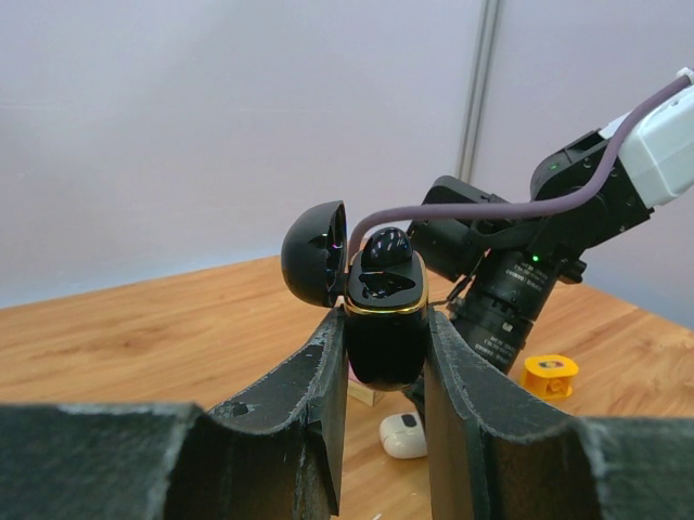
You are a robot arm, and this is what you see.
Could you estimate how far point [566, 56] is from the camera? Round it. 79 cm.
How much distance separates the camera from point [606, 197]? Round it. 28 cm.
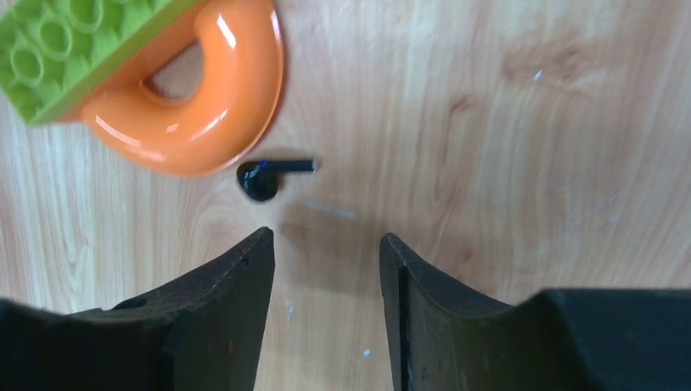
Could you estimate how far point [591, 34] is from the camera? Round it. 12 cm.
How much distance separates the camera from point [176, 111]? Round it. 14 cm.
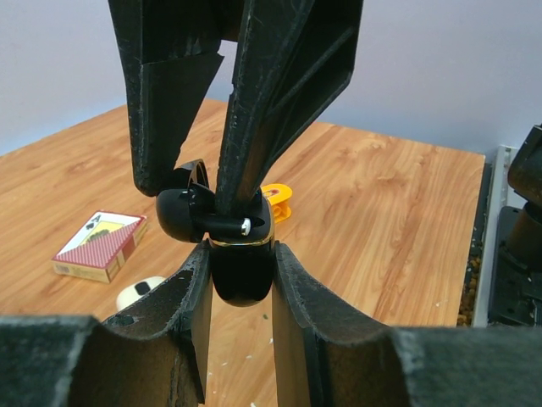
Could you estimate how far point [455, 196] is from the camera? Round it. 52 cm.
How much distance separates the camera from point [24, 109]? Round it. 62 cm.
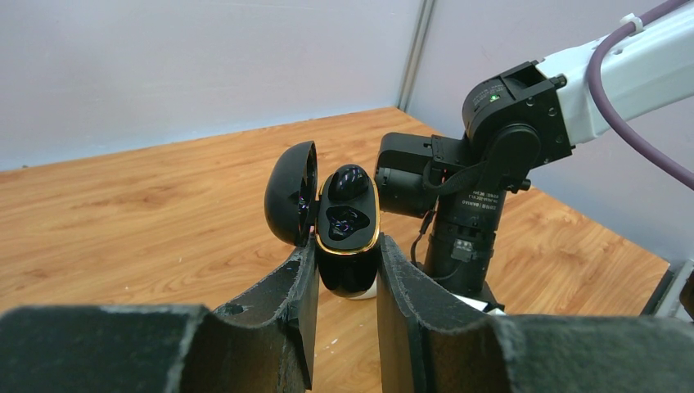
Could you estimate how far point [253, 275] is from the camera? Round it. 10 cm.
How much distance separates the camera from point [345, 129]? Round it. 83 cm.
